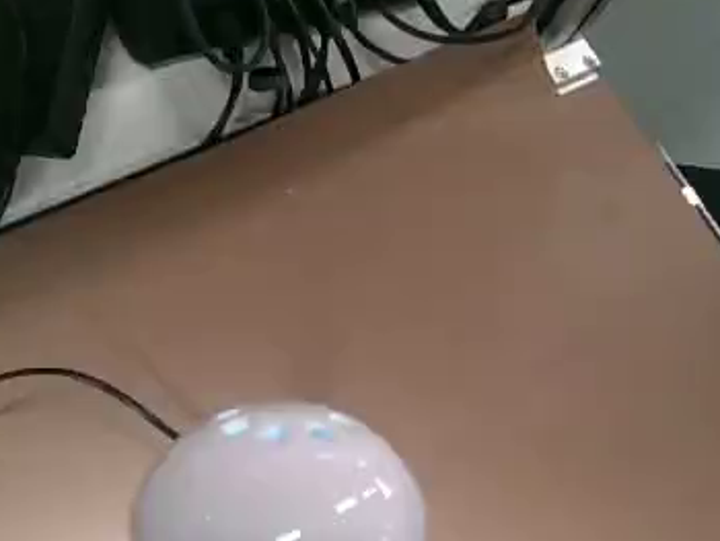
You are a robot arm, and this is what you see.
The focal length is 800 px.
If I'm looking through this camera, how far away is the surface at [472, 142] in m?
0.620 m
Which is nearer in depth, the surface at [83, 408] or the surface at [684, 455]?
The surface at [83, 408]
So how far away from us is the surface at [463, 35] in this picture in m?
0.628 m
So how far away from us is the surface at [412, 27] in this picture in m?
0.599 m
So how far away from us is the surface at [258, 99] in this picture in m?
0.589 m
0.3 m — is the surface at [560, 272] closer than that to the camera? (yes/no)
No
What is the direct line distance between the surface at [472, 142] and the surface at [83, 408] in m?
0.344 m
